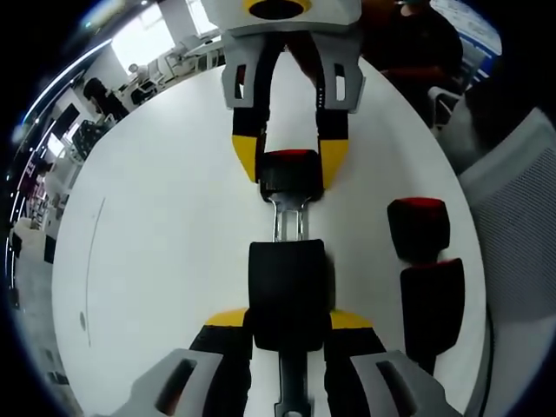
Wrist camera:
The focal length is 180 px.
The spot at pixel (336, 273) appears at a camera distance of 13.2 cm.
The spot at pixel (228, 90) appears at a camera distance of 10.6 cm.
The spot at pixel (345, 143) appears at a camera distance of 12.1 cm.
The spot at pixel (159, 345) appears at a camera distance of 12.0 cm.
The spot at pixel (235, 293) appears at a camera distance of 13.6 cm.
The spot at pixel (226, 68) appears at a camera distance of 9.5 cm.
